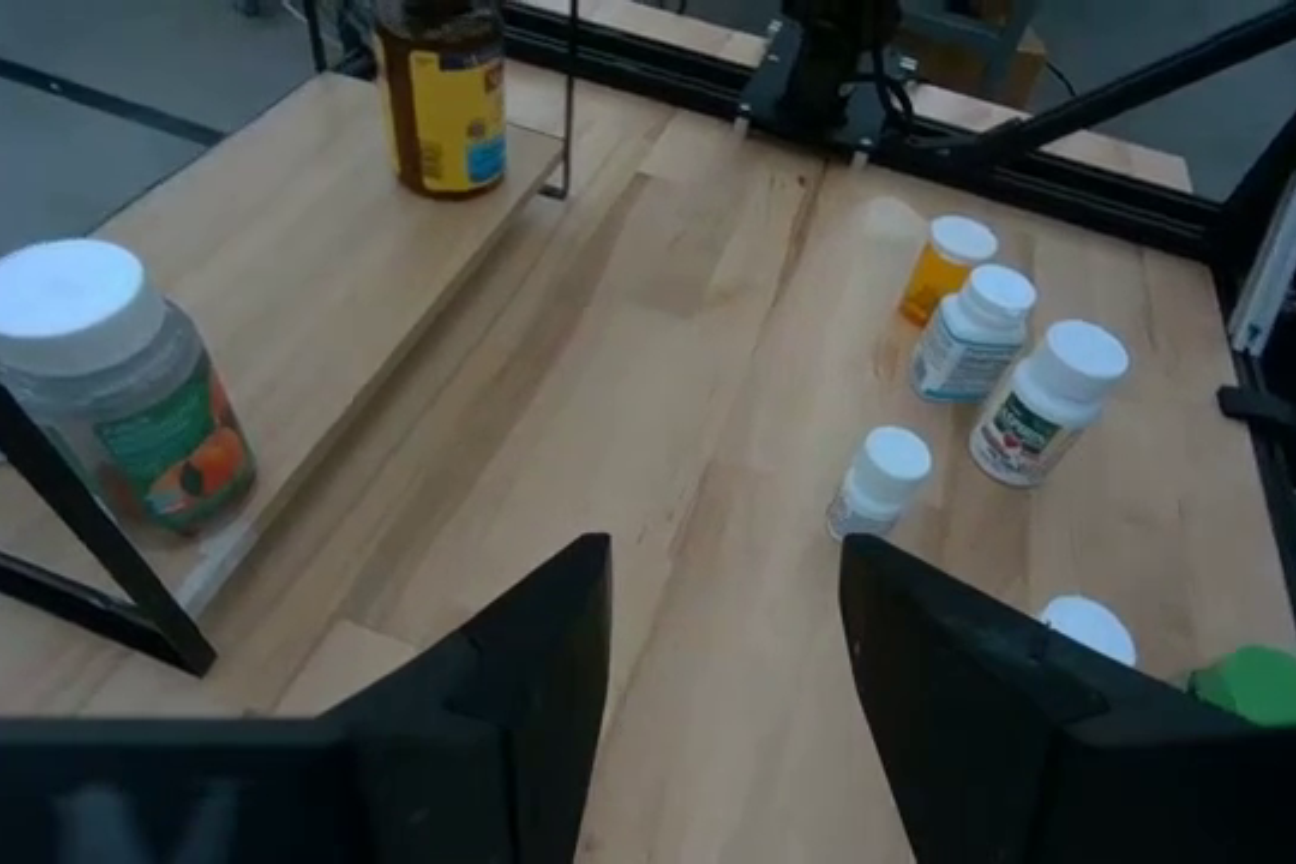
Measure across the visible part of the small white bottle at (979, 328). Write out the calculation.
Actual size ≈ 8.9 cm
Opposite edges: (940, 399), (1011, 271)
Size in the image = √((1011 - 940)² + (399 - 271)²) = 146 px
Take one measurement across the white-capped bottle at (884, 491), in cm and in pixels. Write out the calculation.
Actual size ≈ 3.3 cm
Opposite edges: (849, 470), (906, 505)
Size in the image = √((906 - 849)² + (505 - 470)²) = 67 px
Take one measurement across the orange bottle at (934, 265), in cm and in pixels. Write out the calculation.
Actual size ≈ 7.4 cm
Opposite edges: (900, 302), (978, 221)
Size in the image = √((978 - 900)² + (302 - 221)²) = 112 px
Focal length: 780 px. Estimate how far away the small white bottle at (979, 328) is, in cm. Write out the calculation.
Depth = focal length × actual size / size in the image = 780 × 8.9 / 146 = 47.5 cm
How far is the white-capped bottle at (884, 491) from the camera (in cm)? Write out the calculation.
Depth = focal length × actual size / size in the image = 780 × 3.3 / 67 = 38.4 cm
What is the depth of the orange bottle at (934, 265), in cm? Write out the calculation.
Depth = focal length × actual size / size in the image = 780 × 7.4 / 112 = 51.5 cm
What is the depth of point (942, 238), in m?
0.519
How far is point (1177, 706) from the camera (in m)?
0.062
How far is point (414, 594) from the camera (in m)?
0.377
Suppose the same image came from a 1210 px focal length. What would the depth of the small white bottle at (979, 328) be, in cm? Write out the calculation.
Depth = focal length × actual size / size in the image = 1210 × 8.9 / 146 = 73.8 cm
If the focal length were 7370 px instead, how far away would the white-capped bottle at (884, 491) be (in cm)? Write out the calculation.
Depth = focal length × actual size / size in the image = 7370 × 3.3 / 67 = 363.0 cm
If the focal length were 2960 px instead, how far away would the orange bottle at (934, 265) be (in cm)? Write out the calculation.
Depth = focal length × actual size / size in the image = 2960 × 7.4 / 112 = 195.6 cm
